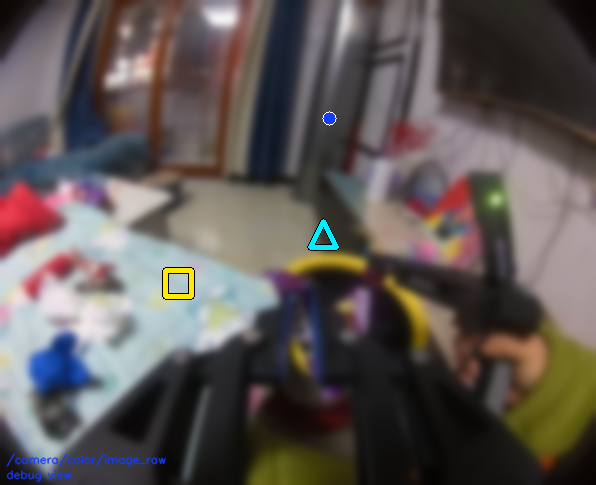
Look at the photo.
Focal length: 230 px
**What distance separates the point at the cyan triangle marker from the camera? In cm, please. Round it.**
125 cm

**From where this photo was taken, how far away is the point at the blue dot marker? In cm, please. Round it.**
153 cm

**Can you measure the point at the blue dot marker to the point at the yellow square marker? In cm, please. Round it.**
163 cm

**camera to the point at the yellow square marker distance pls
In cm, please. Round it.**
26 cm

